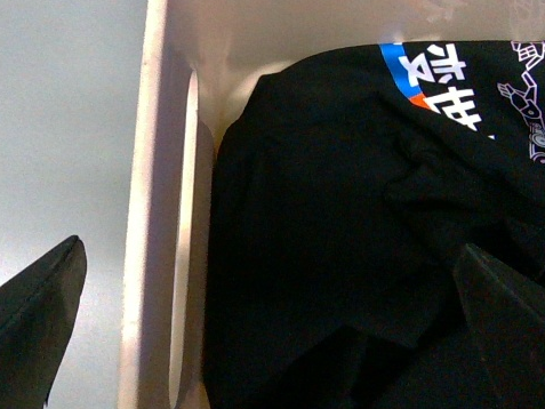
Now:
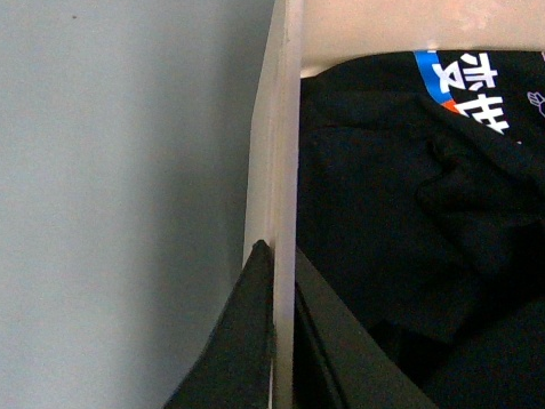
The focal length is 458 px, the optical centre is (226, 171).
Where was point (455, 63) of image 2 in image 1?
[421, 55]
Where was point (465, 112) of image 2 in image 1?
[435, 106]
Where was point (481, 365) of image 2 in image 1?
[447, 373]
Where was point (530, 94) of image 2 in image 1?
[500, 85]
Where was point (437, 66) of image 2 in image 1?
[403, 59]
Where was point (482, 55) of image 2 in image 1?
[449, 46]
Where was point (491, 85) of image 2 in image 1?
[461, 77]
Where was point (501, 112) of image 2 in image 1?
[472, 105]
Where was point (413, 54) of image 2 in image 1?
[378, 47]
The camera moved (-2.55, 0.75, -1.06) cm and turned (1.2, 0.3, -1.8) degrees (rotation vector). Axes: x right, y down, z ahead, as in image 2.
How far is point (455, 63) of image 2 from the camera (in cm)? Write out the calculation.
In image 1: (421, 55)
Lens distortion: small
With the camera's turn undone = (421, 55) rotated by (-1.2, -0.3, 1.8) degrees = (421, 71)
Disparity in x = 421 − 455 = -34 px
Pixels from centre = 421 − 226 = 195 px
Depth = (focal length × move right − pixels from centre × move ahead) ÷ disparity = (458 × (-2.55) − 195 × (-1.06)) ÷ (-34) = (-1167.9 − (-206.7)) ÷ (-34) = -961.2 ÷ (-34) = 28.3 cm
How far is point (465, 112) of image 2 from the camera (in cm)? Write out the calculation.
In image 1: (435, 106)
Lens distortion: small
With the camera's turn undone = (435, 106) rotated by (-1.2, -0.3, 1.8) degrees = (433, 122)
Disparity in x = 433 − 465 = -32 px
Pixels from centre = 433 − 226 = 207 px
Depth = (focal length × move right − pixels from centre × move ahead) ÷ disparity = (458 × (-2.55) − 207 × (-1.06)) ÷ (-32) = (-1167.9 − (-219.42)) ÷ (-32) = -948.48 ÷ (-32) = 29.6 cm
